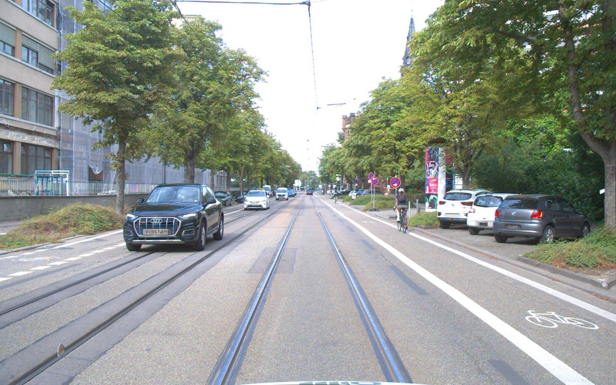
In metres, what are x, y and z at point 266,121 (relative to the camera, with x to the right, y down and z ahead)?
(-6.14, -8.47, 67.93)

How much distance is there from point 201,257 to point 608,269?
8.46 meters

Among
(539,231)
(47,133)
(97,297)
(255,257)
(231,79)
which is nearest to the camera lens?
(97,297)

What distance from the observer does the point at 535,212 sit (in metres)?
15.1

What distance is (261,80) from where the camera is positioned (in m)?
36.2

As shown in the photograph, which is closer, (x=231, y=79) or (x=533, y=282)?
(x=533, y=282)

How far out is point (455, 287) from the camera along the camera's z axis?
8431 millimetres

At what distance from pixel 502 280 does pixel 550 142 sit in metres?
39.8

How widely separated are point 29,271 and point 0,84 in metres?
34.8

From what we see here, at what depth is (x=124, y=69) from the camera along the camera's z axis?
2158cm

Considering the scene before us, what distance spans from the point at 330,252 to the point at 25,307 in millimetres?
7388

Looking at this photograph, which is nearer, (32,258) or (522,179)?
(32,258)

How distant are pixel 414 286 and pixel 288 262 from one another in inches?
129

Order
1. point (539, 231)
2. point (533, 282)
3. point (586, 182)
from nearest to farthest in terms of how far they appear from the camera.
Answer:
point (533, 282) < point (539, 231) < point (586, 182)

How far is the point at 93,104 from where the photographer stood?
22008 mm

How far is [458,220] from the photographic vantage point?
70.6 ft

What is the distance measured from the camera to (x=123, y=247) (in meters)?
13.9

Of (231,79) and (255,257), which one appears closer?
(255,257)

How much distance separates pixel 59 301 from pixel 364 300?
417 cm

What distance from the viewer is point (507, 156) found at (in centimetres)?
3164

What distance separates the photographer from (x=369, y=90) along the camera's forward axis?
46954 millimetres

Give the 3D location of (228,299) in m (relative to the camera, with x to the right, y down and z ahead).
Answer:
(-1.18, 1.46, 7.24)

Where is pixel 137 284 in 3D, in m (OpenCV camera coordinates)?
(-2.77, 1.43, 8.19)
